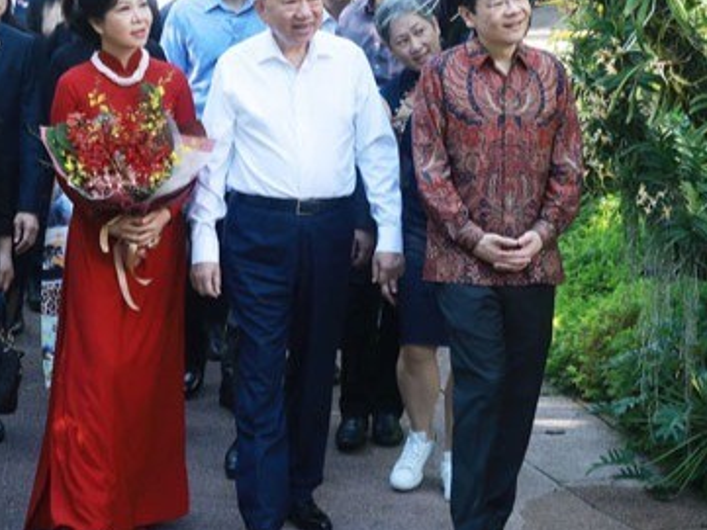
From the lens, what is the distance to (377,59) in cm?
894

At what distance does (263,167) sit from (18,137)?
59.8 inches

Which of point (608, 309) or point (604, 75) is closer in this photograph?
point (604, 75)

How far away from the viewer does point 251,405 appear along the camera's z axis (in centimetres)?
720

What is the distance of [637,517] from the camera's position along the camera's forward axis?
309 inches

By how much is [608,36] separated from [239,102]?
141 centimetres

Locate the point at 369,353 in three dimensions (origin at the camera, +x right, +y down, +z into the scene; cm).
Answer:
(7, 39, 888)

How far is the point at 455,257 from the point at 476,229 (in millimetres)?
131

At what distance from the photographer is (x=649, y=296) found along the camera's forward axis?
8043mm

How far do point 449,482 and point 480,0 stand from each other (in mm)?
2131

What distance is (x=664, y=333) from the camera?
316 inches

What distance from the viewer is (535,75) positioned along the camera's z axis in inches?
276

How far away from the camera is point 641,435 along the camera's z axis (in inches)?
337

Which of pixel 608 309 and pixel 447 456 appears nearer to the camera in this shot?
pixel 447 456

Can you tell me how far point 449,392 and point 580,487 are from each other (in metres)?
0.72

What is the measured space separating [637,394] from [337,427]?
139cm

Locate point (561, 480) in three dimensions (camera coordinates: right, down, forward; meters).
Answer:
(0.87, 0.90, 8.42)

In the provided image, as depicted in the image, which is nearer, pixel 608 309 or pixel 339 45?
pixel 339 45

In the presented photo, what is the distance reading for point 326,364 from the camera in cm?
744

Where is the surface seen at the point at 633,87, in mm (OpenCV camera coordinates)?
(1052, -670, 7538)

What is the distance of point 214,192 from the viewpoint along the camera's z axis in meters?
7.31
